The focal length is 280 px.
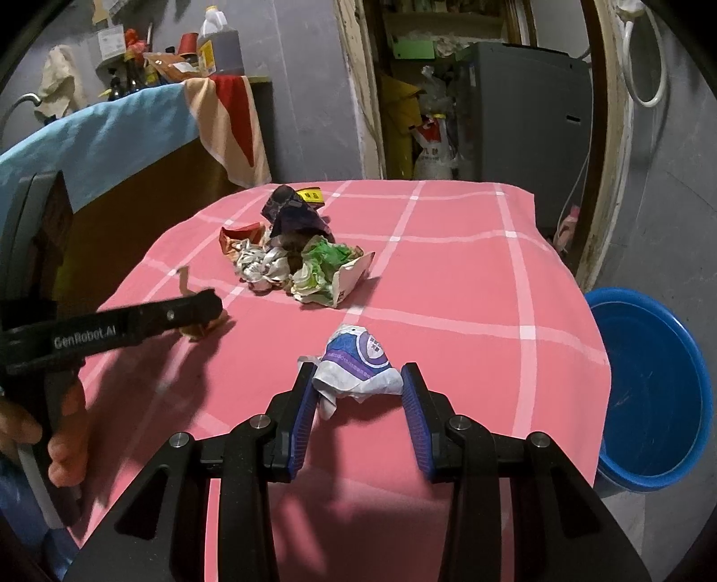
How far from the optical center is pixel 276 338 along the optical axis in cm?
16.6

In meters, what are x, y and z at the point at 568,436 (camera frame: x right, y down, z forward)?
(0.109, 0.071, 0.095)

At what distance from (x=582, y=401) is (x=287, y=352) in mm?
176

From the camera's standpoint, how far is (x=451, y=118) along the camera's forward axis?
1.220 meters

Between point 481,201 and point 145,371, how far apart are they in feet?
1.168

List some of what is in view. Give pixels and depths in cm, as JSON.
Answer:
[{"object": "purple-white wrapper", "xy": [358, 363], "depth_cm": 10.6}]

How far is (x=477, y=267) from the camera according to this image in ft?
0.608

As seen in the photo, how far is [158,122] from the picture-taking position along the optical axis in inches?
10.73

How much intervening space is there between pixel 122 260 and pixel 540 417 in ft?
1.510

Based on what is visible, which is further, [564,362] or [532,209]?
[532,209]

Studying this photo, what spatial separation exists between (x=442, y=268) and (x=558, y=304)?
3.52 inches

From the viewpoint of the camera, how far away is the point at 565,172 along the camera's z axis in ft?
2.530

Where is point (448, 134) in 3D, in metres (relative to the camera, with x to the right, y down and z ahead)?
(0.516, -0.911, 1.271)

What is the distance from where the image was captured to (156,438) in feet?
0.399

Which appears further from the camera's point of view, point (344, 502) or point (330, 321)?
point (330, 321)

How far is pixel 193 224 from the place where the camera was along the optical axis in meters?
0.312

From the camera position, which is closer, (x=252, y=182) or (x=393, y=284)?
(x=393, y=284)

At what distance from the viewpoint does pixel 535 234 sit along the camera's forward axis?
0.208 meters
